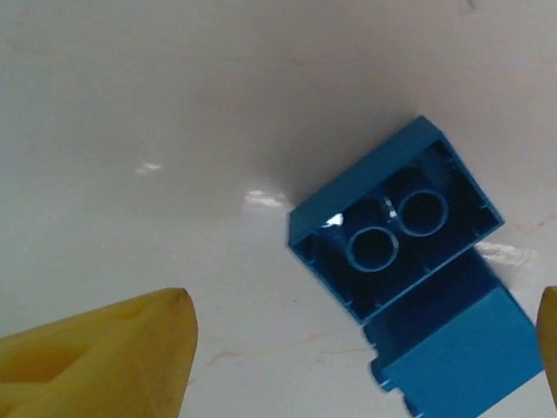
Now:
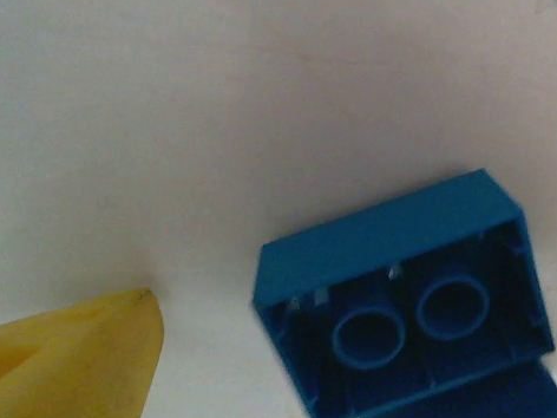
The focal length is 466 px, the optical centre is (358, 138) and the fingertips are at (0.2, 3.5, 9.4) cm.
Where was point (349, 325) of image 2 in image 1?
[357, 243]
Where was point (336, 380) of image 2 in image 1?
[362, 284]
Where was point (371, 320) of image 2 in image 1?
[370, 237]
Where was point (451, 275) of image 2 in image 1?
[414, 190]
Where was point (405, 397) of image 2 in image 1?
[410, 284]
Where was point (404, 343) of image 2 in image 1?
[398, 247]
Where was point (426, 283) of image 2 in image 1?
[400, 200]
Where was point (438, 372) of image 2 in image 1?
[429, 260]
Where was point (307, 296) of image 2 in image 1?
[322, 233]
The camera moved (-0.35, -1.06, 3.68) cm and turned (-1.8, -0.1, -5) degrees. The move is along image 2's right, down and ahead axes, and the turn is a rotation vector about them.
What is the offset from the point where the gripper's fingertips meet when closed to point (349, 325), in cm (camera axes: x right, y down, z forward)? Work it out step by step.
In image 1: (357, 243)
Lens distortion: small
Without the rotation = (357, 243) rotated by (1.8, 0.1, 5) degrees = (349, 227)
Shift in y = 227 - 325 = -98 px
Pixels from centre = 227 - 138 = 89 px
Depth = (focal length × move down - pixels from centre × move ahead) / shift = (466 × (-1.06) - 89 × 3.68) / (-98) = (-493.96 - 327.52) / (-98) = -821.48 / (-98) = 8.4 cm
Right of the camera = (x - centre x) × depth / focal length = (349 - 358) × 8.4 / 466 = -0.2 cm
Down from the camera = (y - centre y) × depth / focal length = (325 - 138) × 8.4 / 466 = 3.4 cm
From the fingertips = (right, down, depth) - fingertips = (-0.2, 3.4, 8.4) - (0.2, 3.5, 9.4) = (-0.4, -0.1, -1.0) cm
Between the fingers? yes
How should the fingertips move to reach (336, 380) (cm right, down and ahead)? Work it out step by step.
In image 1: (362, 284)
Lens distortion: small
Without the rotation = (362, 284) rotated by (1.8, 0.1, 5) degrees = (351, 268)
Shift in y = 268 - 380 = -112 px
Pixels from centre = 268 - 138 = 130 px
Depth = (focal length × move down - pixels from centre × move ahead) / shift = (466 × (-1.06) - 130 × 3.68) / (-112) = (-493.96 - 478.4) / (-112) = -972.36 / (-112) = 8.7 cm
Right of the camera = (x - centre x) × depth / focal length = (336 - 358) × 8.7 / 466 = -0.4 cm
Down from the camera = (y - centre y) × depth / focal length = (380 - 138) × 8.7 / 466 = 4.5 cm
From the fingertips = (right, down, depth) - fingertips = (-0.4, 4.5, 8.7) - (0.2, 3.5, 9.4) = (-0.6, 1.0, -0.7) cm
Between the fingers? yes
